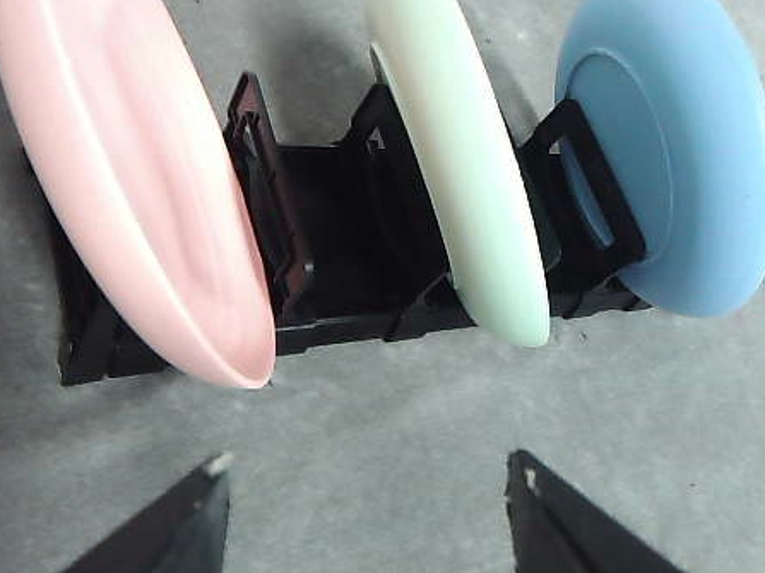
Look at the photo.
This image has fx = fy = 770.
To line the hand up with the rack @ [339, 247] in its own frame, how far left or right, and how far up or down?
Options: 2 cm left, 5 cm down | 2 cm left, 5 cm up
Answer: 2 cm left, 5 cm down
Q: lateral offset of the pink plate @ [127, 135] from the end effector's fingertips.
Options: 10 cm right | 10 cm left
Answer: 10 cm left
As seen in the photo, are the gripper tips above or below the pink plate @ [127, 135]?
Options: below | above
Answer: below
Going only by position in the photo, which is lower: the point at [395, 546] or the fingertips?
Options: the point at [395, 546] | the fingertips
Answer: the point at [395, 546]
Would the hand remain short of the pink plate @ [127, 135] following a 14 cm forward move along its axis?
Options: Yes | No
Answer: Yes
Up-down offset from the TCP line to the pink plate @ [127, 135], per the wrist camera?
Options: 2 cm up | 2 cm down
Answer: 2 cm up
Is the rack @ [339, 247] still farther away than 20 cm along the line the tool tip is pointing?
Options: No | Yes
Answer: Yes
